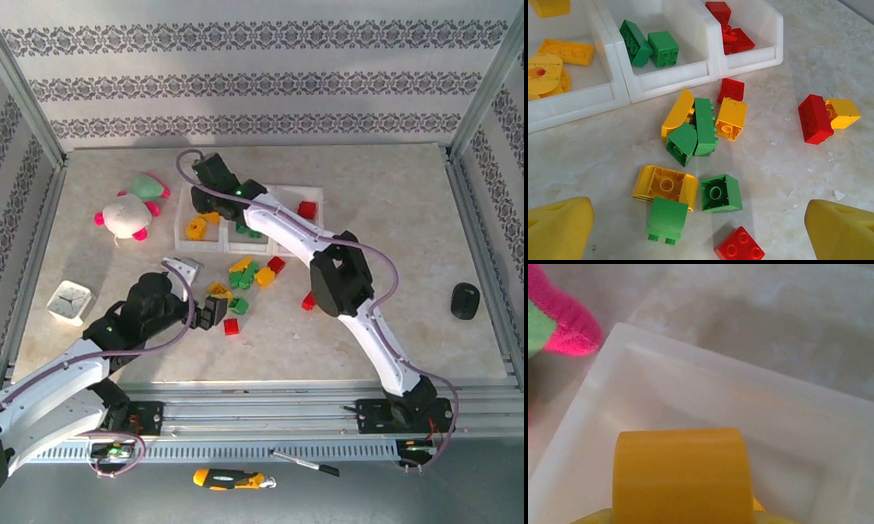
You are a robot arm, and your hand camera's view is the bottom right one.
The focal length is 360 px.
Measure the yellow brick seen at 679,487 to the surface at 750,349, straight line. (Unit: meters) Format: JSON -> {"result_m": 0.163}
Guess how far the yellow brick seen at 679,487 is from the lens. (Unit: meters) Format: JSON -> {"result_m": 0.080}
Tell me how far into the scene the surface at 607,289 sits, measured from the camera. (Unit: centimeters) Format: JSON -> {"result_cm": 26.5}
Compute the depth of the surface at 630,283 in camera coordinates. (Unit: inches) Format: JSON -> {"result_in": 10.4}
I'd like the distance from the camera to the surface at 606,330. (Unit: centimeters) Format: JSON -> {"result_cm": 25.2}
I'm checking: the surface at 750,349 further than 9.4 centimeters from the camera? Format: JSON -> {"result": true}
